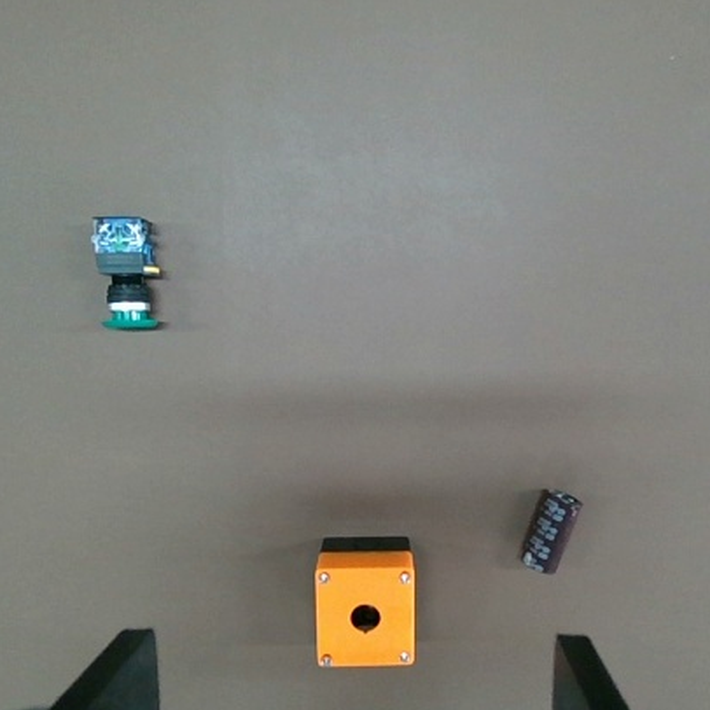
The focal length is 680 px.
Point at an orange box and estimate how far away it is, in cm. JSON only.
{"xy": [364, 572], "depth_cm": 49.0}
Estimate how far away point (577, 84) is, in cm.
49.2
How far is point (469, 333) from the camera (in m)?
0.523
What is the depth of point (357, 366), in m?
0.525
